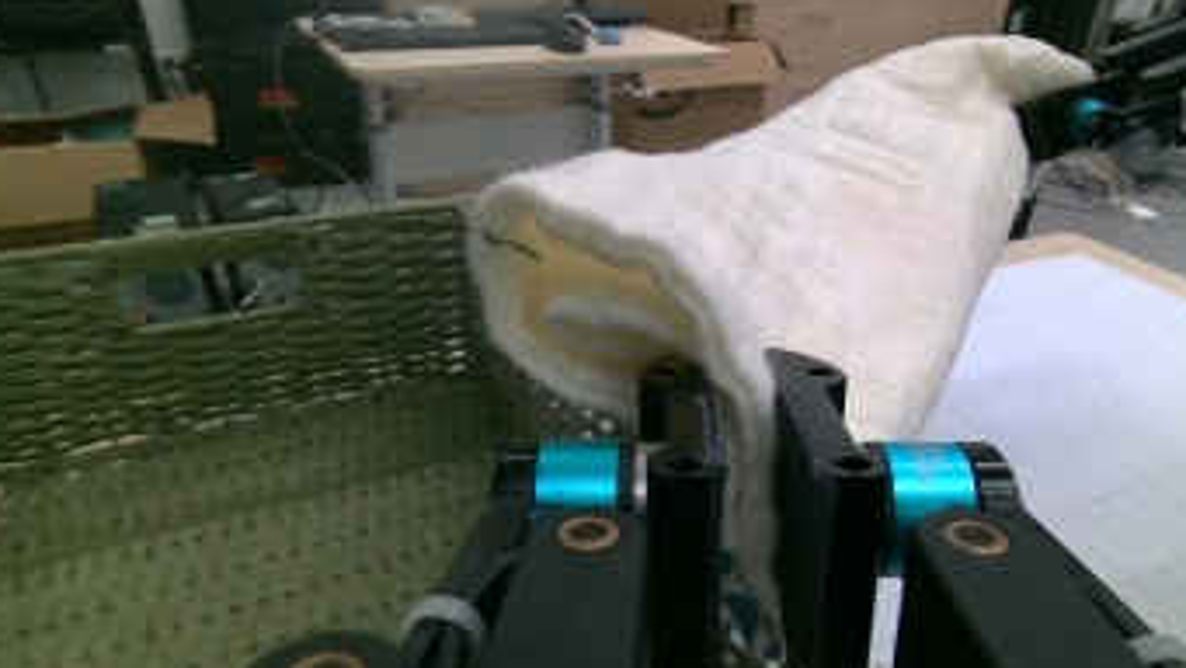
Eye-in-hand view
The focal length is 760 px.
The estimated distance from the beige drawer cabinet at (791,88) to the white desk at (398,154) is 67.6 in.
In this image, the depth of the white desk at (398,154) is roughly 72.1 in.
